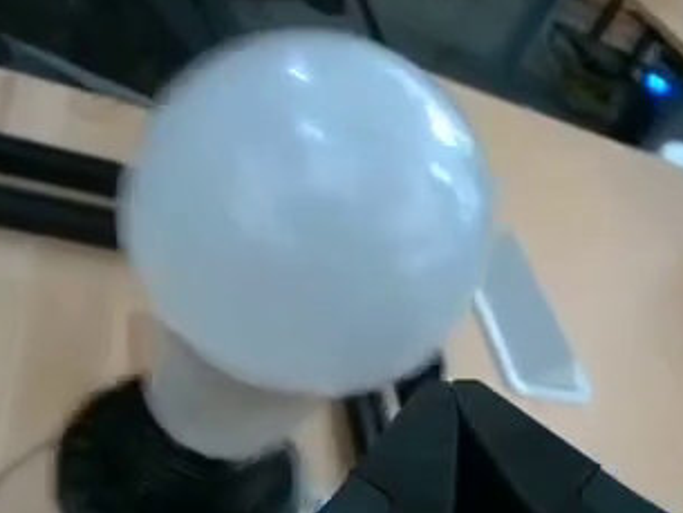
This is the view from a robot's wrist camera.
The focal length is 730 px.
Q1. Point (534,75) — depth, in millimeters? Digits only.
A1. 3565

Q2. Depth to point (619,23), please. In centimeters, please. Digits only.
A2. 371.2

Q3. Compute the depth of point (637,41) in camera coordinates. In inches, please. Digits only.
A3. 144.0

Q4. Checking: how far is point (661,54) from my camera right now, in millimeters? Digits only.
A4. 3377

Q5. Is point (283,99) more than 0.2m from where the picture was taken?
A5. No

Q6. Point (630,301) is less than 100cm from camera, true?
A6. Yes

